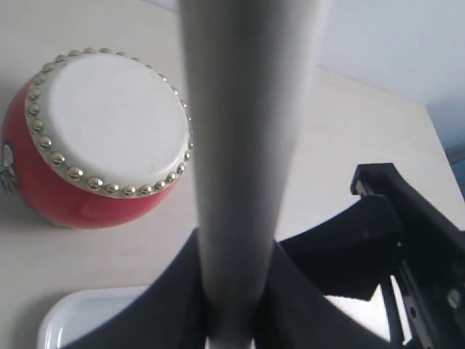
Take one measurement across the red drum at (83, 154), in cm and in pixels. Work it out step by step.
True span ≈ 14.4 cm
Opposite edges: (42, 214), (147, 64)
Span in pixels = √((147 - 42)² + (214 - 64)²) = 183 px
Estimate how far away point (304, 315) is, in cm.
7.0
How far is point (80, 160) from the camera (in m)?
0.234
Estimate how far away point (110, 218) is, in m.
0.273
